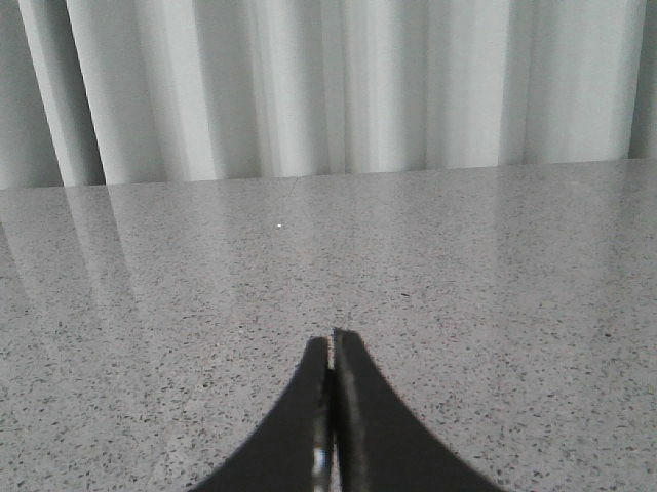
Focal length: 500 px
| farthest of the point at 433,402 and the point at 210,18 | point at 210,18 |
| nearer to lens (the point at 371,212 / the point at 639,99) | point at 371,212 |
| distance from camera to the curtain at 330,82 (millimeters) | 677 |
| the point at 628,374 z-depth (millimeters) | 266 |
